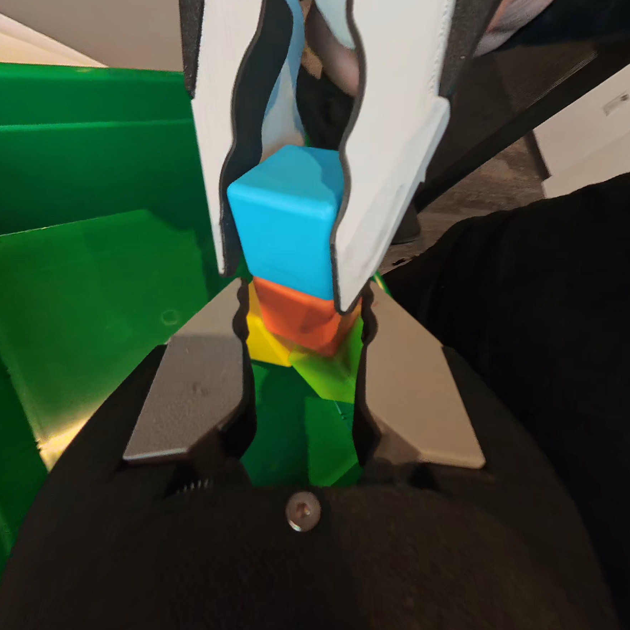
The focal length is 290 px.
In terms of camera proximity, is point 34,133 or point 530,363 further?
point 530,363

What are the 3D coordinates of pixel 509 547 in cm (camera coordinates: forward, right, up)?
(4.9, 3.2, -3.8)

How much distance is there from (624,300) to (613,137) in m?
2.443

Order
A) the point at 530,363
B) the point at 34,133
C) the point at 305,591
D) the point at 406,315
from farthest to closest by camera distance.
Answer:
the point at 530,363, the point at 34,133, the point at 406,315, the point at 305,591

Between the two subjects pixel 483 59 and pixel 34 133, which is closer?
pixel 34 133

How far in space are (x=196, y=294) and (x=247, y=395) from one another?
172 millimetres

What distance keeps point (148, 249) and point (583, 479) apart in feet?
1.016

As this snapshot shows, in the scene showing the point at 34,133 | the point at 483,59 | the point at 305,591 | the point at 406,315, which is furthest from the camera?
the point at 483,59

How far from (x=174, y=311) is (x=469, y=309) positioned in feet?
0.757

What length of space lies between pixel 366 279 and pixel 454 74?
5.5 cm

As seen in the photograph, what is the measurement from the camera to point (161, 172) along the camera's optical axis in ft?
0.647

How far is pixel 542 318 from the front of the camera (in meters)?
0.191

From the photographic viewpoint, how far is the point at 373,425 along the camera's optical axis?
0.230 feet

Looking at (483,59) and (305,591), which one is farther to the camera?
(483,59)

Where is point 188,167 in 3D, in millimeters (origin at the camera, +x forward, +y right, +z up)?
(206, -93, 108)

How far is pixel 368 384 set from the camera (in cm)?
8.0

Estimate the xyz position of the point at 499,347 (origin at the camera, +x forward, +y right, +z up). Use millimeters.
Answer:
(206, 128, -22)

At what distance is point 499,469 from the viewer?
0.062m

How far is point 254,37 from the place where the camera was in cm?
8.6

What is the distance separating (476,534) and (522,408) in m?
0.174

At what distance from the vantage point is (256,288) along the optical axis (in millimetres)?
128

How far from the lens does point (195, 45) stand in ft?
0.307

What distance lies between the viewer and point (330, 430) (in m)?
0.246
